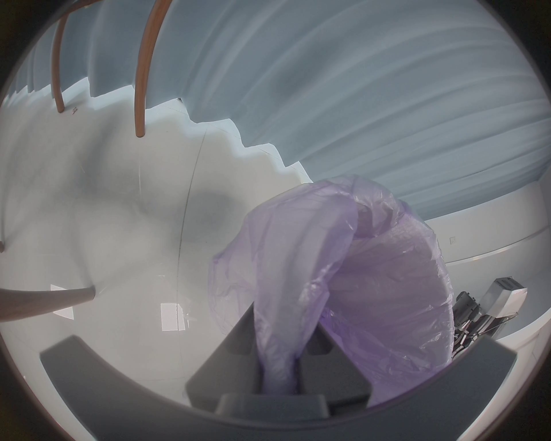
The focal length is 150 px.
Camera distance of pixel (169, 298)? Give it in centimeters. 26.7 cm
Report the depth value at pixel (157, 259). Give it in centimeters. 27.1 cm
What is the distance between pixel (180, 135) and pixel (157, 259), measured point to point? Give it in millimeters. 361 mm
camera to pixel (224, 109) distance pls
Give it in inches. 15.6 in
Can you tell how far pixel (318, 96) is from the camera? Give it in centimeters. 35.9 cm
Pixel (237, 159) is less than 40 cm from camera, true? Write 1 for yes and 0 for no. 0
